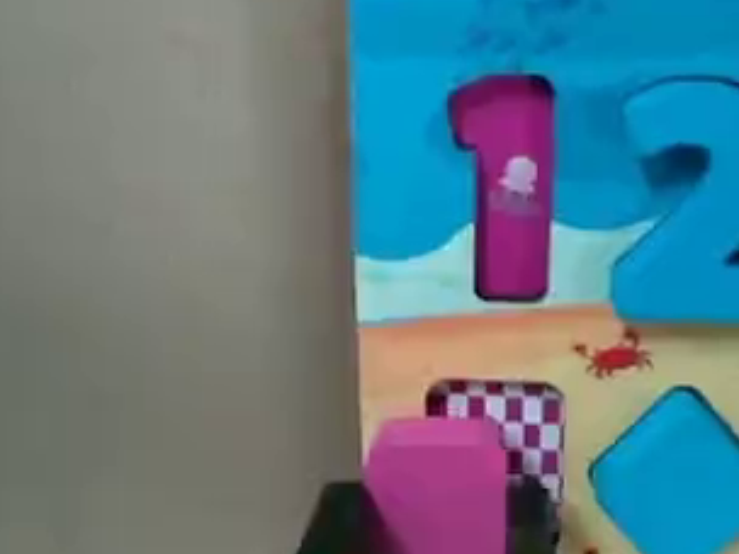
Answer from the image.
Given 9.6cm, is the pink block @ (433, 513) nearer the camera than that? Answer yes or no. No.
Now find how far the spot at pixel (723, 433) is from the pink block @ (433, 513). 5cm.
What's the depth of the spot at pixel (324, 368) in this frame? 17cm.
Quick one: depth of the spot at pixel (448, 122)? 15cm.
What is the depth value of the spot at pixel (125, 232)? 17cm.
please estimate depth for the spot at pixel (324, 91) 16cm.
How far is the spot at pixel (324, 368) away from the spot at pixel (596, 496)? 5cm.
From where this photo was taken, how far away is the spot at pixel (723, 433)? 16cm.
